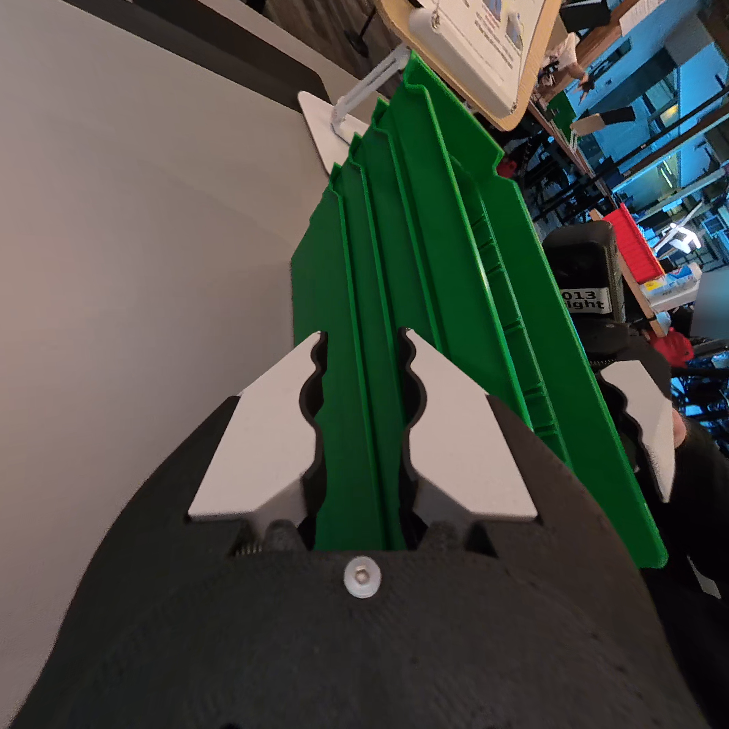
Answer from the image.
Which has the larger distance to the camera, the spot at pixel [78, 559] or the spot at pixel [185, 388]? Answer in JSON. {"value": "spot at pixel [185, 388]"}
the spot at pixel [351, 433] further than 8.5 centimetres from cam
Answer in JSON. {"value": true}
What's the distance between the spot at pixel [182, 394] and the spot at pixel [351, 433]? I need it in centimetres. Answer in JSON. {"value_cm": 12.5}
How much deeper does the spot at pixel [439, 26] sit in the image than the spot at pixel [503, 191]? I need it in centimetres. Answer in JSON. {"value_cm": 5.4}
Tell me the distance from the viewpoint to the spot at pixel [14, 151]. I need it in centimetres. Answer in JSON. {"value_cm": 19.8}
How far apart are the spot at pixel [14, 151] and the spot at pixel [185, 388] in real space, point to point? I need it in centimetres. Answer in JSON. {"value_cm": 18.6}
